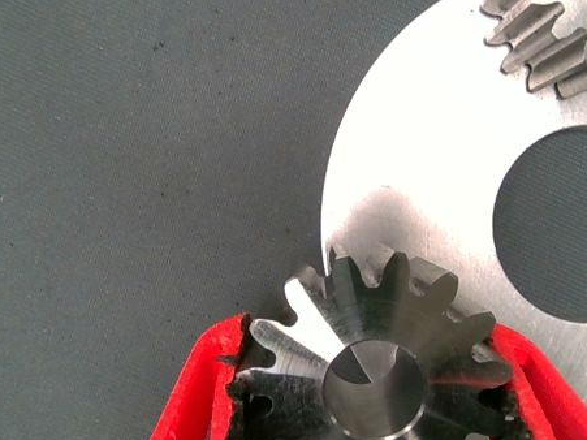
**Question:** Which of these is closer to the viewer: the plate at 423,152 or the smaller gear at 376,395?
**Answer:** The smaller gear

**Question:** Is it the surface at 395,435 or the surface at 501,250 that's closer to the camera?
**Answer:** The surface at 395,435

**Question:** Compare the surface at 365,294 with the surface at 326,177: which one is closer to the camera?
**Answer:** The surface at 365,294

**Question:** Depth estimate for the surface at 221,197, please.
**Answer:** 5.3 inches

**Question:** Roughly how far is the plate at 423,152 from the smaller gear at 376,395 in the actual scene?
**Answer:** 2.8 inches

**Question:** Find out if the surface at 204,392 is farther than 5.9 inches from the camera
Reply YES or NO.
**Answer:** NO

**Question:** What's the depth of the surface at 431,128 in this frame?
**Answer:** 5.1 inches

